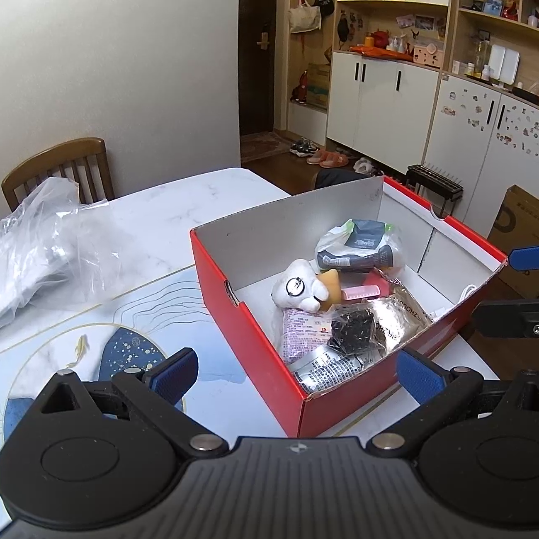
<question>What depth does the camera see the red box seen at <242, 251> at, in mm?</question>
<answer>354 mm.</answer>
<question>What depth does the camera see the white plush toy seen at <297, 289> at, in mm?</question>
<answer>306 mm.</answer>
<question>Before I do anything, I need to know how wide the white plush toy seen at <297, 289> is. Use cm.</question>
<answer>4.9 cm.</answer>
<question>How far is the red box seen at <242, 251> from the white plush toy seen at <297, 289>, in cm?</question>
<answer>9.0 cm.</answer>
